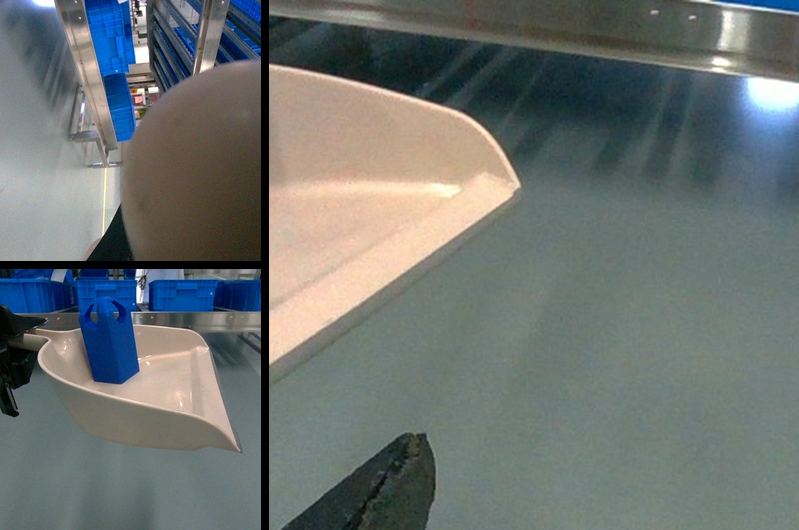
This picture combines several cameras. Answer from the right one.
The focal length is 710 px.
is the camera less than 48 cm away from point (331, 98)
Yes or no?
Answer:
yes
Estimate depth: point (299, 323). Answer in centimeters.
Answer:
Close to 22.1 cm.
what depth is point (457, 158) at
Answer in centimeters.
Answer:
Close to 30.2 cm.
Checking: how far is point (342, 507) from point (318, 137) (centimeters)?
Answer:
Somewhere around 25.5 cm.
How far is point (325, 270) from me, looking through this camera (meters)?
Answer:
0.269 m from the camera.
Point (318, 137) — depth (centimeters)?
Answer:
Depth: 31.7 cm.
